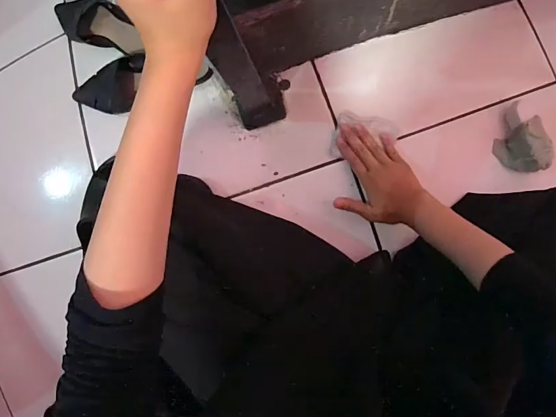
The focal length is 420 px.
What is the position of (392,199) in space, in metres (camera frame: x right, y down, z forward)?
(0.152, -0.010, 0.541)

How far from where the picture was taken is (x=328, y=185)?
614 millimetres

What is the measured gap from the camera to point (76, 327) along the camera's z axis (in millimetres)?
265

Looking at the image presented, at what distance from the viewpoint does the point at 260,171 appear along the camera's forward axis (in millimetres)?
625

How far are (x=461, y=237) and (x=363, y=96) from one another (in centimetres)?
27.4

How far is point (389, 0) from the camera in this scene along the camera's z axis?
49.2cm

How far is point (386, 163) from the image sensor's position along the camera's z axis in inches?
22.18

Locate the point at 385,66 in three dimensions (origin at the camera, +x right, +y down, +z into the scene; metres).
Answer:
(0.170, -0.219, 0.608)

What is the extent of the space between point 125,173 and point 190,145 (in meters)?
0.384

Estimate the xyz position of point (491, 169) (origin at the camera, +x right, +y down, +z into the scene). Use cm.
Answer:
(33.1, -5.4, 58.2)

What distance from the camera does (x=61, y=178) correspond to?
665 millimetres

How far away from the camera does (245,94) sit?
0.509 metres

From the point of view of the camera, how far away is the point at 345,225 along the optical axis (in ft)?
2.008

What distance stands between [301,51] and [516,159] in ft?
1.239

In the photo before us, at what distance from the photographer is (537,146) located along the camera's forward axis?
53.1 cm
